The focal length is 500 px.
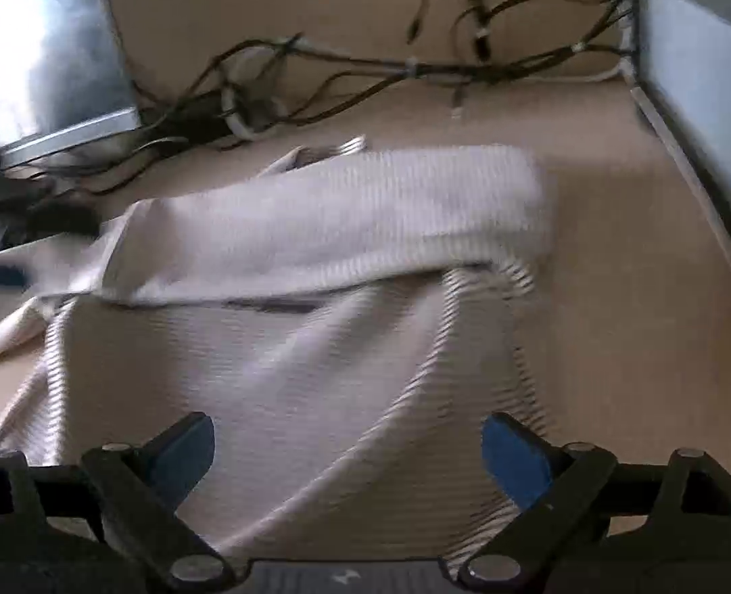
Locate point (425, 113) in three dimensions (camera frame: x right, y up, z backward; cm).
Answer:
(5.3, 16.1, -42.3)

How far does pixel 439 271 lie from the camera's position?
23.8 centimetres

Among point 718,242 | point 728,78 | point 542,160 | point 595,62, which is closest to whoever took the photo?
point 728,78

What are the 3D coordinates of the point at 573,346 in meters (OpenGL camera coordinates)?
(0.097, -0.023, -0.222)

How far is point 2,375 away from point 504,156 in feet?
1.216

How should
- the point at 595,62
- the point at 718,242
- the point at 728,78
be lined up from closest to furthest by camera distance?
the point at 728,78, the point at 718,242, the point at 595,62

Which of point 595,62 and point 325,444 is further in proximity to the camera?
point 595,62

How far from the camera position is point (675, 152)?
28.9 centimetres

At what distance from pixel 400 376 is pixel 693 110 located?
25.3cm

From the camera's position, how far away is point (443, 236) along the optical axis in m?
0.237

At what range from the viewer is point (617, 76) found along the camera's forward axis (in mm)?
417

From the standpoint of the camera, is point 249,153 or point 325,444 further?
point 249,153

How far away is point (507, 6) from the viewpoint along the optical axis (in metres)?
0.376

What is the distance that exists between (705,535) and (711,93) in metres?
0.275

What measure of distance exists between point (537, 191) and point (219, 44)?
390 millimetres

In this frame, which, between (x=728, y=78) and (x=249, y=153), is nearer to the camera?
(x=728, y=78)

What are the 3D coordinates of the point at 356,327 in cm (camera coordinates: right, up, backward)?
(-0.4, -1.4, -23.4)

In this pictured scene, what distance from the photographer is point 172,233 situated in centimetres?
32.7

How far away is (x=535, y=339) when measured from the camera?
23.0 cm

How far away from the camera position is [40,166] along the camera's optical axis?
492mm

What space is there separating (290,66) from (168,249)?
0.775ft

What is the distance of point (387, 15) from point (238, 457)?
0.401 m

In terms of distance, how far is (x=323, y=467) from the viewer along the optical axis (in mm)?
199
